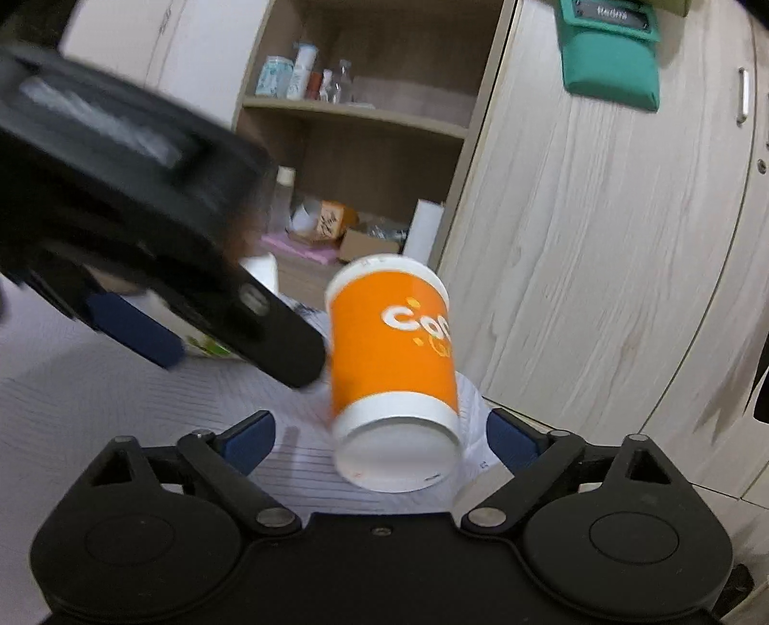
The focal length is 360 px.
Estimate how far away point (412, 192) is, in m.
0.78
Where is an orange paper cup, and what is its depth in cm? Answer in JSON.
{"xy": [393, 382], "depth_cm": 15.1}
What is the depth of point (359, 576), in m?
0.04
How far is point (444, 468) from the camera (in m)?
0.16
